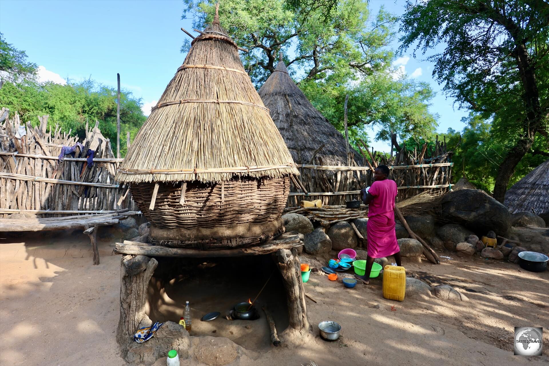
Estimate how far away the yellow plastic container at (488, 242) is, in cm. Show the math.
Edges: (481, 240), (496, 240)
Physical span ≈ 32.9 cm
Span in the image = 496 − 481 = 15 px
Focal length ≈ 280 px
Depth = focal length × physical span ÷ span in the image = 280 × 32.9 ÷ 15 = 614.1 cm
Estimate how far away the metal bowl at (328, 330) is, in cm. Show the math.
Edges: (318, 327), (341, 328)
Physical span ≈ 23.0 cm
Span in the image = √((341 − 318)² + (328 − 327)²) = 23 px
Depth = focal length × physical span ÷ span in the image = 280 × 23.0 ÷ 23 = 280.0 cm
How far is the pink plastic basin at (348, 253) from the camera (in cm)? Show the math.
Edges: (337, 255), (356, 253)
Physical span ≈ 36.4 cm
Span in the image = √((356 − 337)² + (255 − 253)²) = 19 px
Depth = focal length × physical span ÷ span in the image = 280 × 36.4 ÷ 19 = 536.4 cm
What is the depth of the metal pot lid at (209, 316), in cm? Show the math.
Edges: (201, 319), (220, 313)
Physical span ≈ 23.7 cm
Span in the image = √((220 − 201)² + (319 − 313)²) = 20 px
Depth = focal length × physical span ÷ span in the image = 280 × 23.7 ÷ 20 = 331.8 cm
